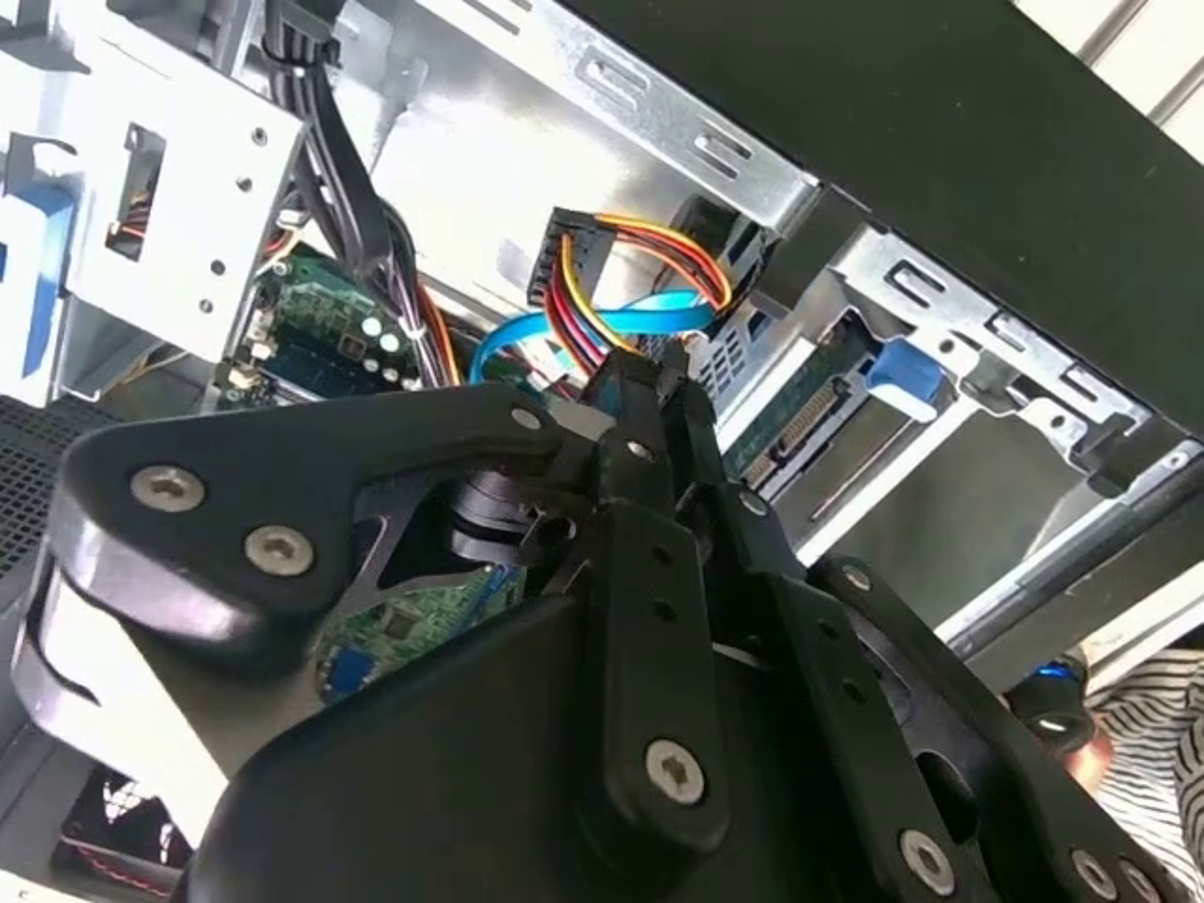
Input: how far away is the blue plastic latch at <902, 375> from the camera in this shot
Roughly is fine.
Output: Roughly 0.17 m
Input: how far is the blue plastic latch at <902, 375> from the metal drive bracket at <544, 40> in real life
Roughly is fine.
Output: Roughly 0.10 m
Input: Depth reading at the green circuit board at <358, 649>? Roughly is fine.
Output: Roughly 0.44 m
